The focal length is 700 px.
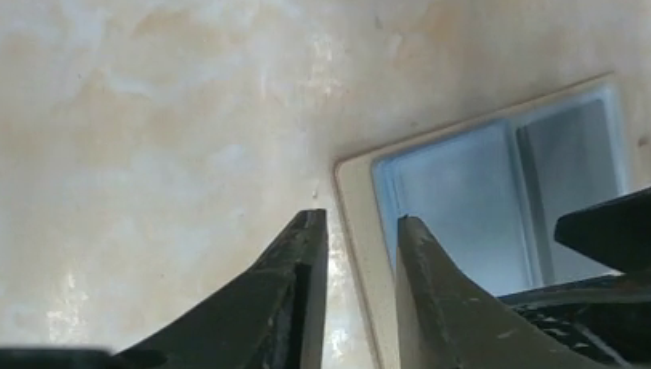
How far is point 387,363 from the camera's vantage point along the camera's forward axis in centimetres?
30.3

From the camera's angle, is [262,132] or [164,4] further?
[262,132]

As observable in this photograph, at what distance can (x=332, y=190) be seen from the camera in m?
0.287

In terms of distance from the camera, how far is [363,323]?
302mm

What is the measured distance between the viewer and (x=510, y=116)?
31.0 centimetres

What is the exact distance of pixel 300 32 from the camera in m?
0.270

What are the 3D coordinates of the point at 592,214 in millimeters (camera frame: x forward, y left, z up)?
(286, -112, -12)

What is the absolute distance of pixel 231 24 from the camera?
260 mm

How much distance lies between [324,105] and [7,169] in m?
0.118

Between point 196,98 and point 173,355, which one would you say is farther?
point 196,98

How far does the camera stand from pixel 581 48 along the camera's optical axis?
32.2 cm

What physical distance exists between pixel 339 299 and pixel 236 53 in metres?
0.110

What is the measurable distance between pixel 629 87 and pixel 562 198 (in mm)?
70

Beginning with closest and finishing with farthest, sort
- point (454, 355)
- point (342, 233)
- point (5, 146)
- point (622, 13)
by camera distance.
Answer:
point (454, 355)
point (5, 146)
point (342, 233)
point (622, 13)

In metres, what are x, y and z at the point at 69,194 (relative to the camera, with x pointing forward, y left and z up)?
(0.249, 0.090, -0.003)

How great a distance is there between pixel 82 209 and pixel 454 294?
186 mm

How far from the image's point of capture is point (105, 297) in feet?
0.852

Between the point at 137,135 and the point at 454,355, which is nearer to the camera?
the point at 454,355

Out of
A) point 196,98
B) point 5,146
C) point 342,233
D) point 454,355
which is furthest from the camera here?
point 342,233

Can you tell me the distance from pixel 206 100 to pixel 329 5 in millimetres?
62

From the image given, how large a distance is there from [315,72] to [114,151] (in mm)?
82

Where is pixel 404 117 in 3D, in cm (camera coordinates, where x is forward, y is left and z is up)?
(29.3, -3.4, 2.9)

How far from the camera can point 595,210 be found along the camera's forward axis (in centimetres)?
28.4
